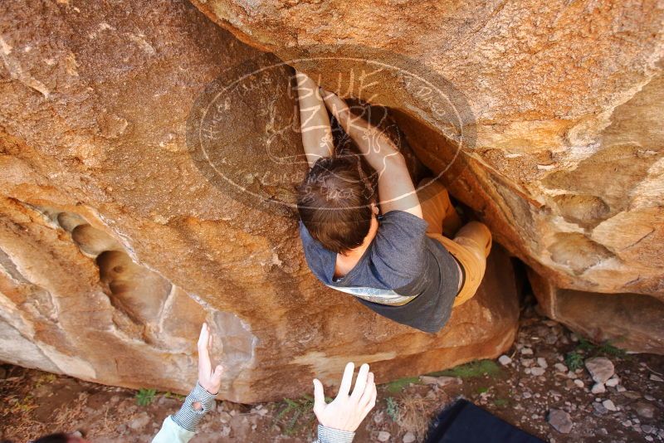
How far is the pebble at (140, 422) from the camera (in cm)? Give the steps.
Edge pixels: (130, 428), (147, 414)
Physical span ≈ 12.2 cm
Apparent span = √((147 - 130)² + (428 - 414)²) = 22 px
Focal length ≈ 480 px
Depth = focal length × physical span / apparent span = 480 × 12.2 / 22 = 266.2 cm
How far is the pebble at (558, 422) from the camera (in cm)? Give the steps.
Edge pixels: (547, 421), (572, 421)
Physical span ≈ 12.2 cm
Apparent span = 572 - 547 = 25 px
Depth = focal length × physical span / apparent span = 480 × 12.2 / 25 = 234.2 cm
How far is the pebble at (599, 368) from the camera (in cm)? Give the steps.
Edge pixels: (585, 367), (614, 367)
Physical span ≈ 15.3 cm
Apparent span = 614 - 585 = 29 px
Depth = focal length × physical span / apparent span = 480 × 15.3 / 29 = 253.2 cm
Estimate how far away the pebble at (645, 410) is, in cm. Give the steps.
Edge pixels: (634, 406), (654, 412)
Physical span ≈ 10.4 cm
Apparent span = √((654 - 634)² + (412 - 406)²) = 21 px
Depth = focal length × physical span / apparent span = 480 × 10.4 / 21 = 237.7 cm
